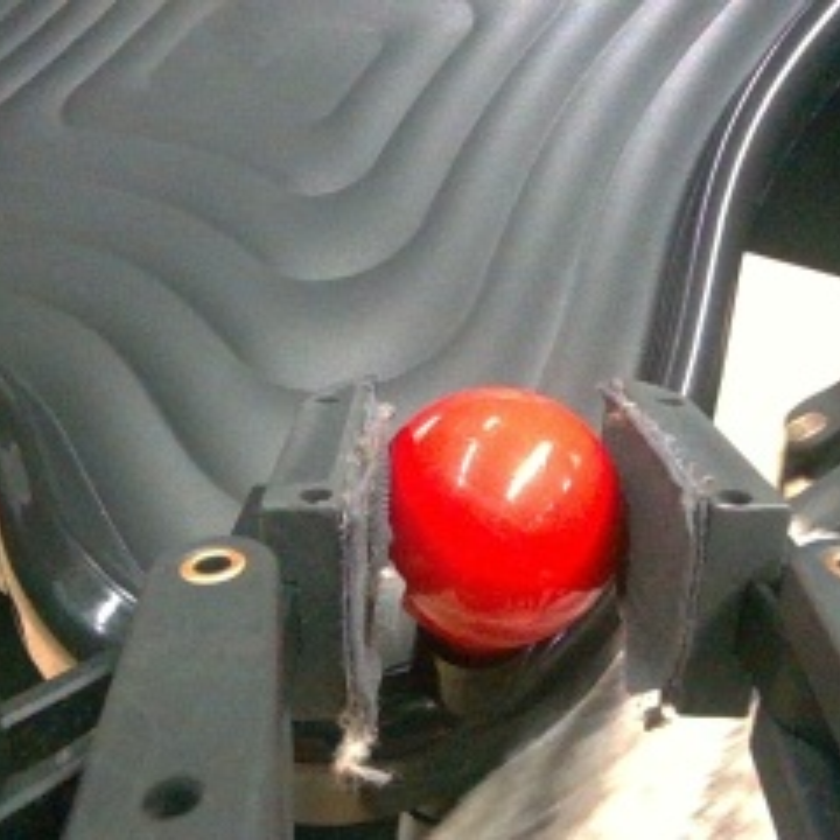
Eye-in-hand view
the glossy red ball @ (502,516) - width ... 1.1 inches
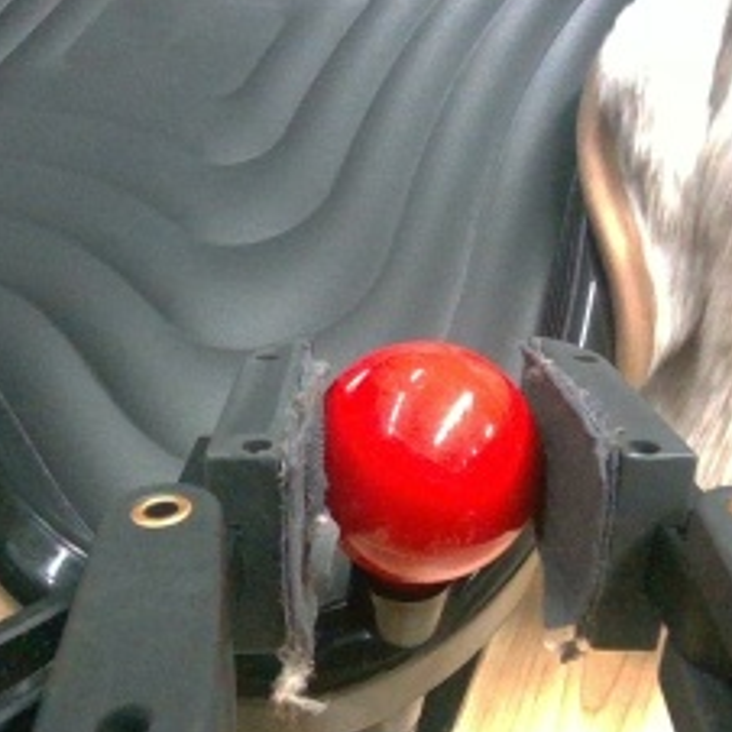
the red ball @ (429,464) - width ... 1.1 inches
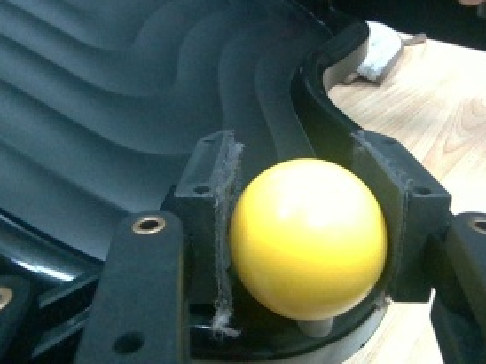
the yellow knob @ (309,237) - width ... 1.3 inches
